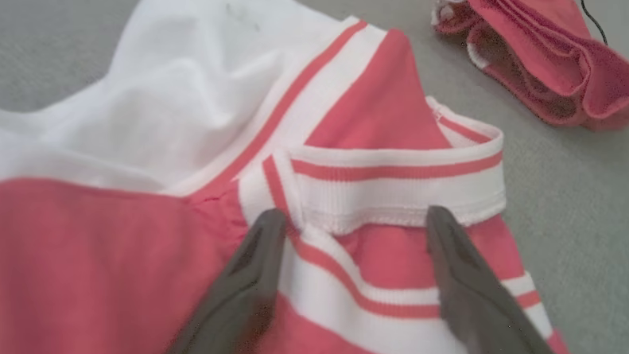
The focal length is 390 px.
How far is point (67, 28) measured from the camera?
0.621 feet

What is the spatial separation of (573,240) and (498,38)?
125 mm

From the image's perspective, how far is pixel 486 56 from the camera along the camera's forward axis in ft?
0.756

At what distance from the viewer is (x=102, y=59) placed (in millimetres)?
179

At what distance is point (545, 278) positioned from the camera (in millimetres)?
161

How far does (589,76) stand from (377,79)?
0.460ft

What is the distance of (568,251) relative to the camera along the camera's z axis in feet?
0.583

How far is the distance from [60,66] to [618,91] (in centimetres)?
27.2

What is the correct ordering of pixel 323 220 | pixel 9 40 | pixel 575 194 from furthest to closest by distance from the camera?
1. pixel 575 194
2. pixel 9 40
3. pixel 323 220

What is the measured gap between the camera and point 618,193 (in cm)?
22.0

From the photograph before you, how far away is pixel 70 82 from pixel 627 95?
0.878 feet

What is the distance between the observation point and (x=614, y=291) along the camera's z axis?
0.170 m

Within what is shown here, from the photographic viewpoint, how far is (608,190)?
0.220 m

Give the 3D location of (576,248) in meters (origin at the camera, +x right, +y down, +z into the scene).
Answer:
(0.129, 0.036, 0.180)

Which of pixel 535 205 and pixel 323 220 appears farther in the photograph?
pixel 535 205

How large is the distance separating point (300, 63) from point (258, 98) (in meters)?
0.021

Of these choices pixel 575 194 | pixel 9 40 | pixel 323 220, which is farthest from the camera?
pixel 575 194

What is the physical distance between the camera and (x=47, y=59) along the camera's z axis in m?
0.172

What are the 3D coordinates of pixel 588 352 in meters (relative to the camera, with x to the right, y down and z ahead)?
(0.108, 0.070, 0.145)

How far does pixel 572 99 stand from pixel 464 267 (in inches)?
6.97

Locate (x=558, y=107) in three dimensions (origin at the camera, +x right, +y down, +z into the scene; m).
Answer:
(0.150, -0.042, 0.223)

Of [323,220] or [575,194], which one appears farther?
[575,194]
